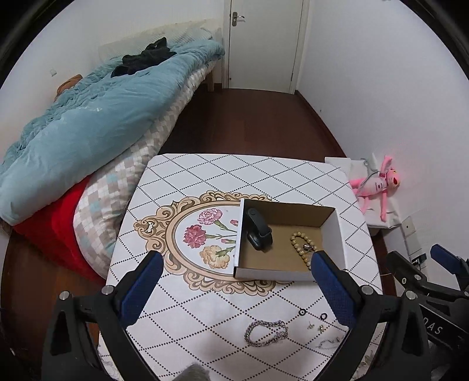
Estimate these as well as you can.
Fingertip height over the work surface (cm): 18.0
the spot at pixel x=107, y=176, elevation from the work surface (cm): 2.9
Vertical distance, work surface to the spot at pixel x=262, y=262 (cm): 0.0
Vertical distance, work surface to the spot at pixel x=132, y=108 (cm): 12.2
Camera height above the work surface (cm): 30.5
